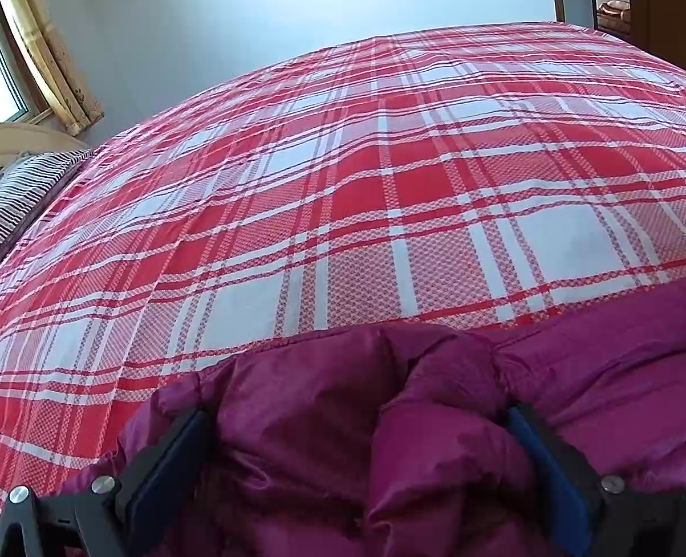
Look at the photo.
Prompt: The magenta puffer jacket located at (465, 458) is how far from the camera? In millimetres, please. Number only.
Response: 69

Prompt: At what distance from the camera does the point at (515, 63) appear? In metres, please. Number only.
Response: 0.355

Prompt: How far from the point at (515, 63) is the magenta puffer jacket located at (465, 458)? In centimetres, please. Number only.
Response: 47.6

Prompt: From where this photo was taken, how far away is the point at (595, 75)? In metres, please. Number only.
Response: 0.293

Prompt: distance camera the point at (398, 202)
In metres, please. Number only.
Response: 0.180

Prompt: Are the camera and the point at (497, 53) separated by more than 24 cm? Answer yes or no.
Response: Yes.

